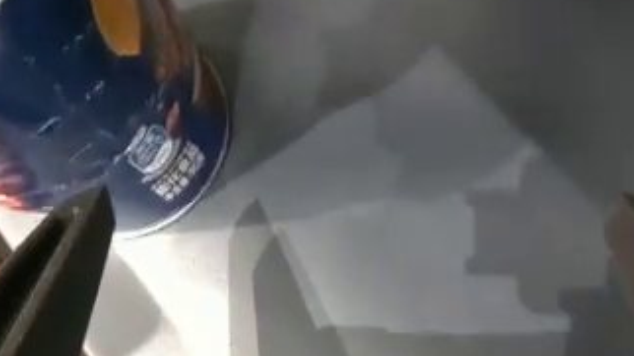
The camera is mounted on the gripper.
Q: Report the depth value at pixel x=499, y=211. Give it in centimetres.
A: 19.2 cm.
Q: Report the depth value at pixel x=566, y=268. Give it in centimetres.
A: 18.6 cm.
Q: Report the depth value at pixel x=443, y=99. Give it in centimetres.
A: 20.4 cm.
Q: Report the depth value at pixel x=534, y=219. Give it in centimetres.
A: 19.1 cm.
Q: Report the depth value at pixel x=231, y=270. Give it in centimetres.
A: 19.3 cm.
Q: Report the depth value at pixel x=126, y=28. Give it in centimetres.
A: 12.5 cm.
